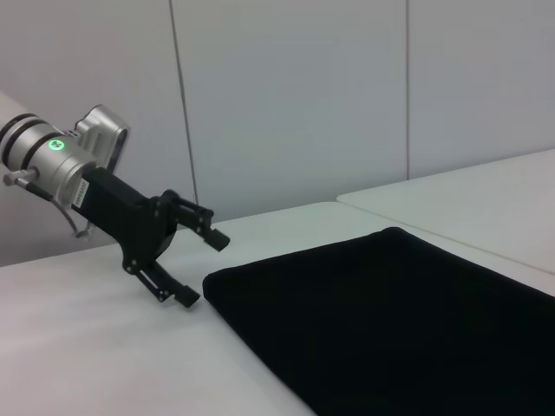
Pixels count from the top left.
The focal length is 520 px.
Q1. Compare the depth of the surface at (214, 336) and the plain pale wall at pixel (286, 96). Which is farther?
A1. plain pale wall at pixel (286, 96)

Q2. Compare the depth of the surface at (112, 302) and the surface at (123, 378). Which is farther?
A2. surface at (112, 302)

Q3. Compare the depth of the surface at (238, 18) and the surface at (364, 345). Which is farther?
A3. surface at (238, 18)

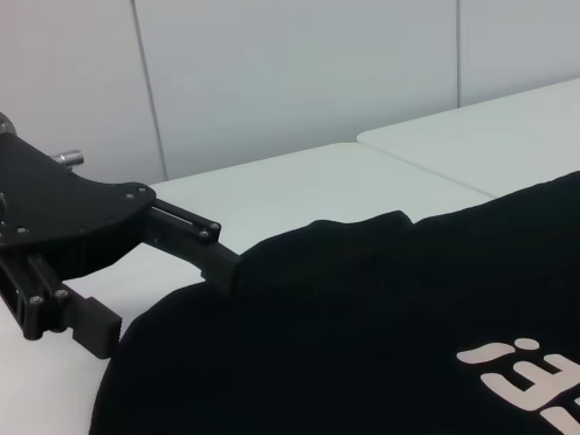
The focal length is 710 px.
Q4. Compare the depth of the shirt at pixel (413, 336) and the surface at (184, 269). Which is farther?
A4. surface at (184, 269)

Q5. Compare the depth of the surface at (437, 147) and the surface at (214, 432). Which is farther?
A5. surface at (437, 147)

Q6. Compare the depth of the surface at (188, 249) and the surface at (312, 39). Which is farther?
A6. surface at (312, 39)

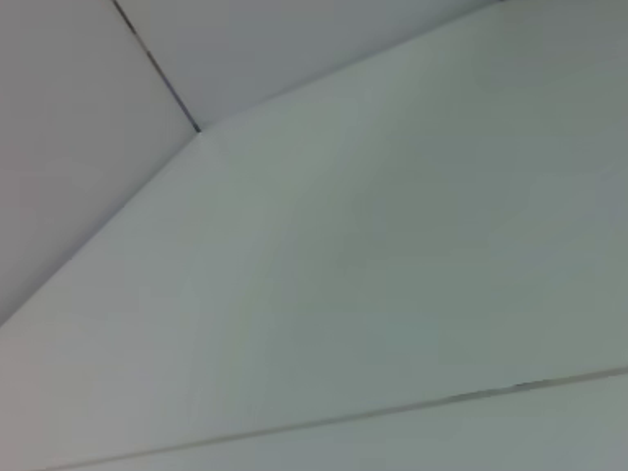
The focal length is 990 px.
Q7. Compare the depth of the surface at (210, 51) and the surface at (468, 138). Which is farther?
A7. surface at (210, 51)

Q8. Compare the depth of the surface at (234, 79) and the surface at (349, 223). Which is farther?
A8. surface at (234, 79)

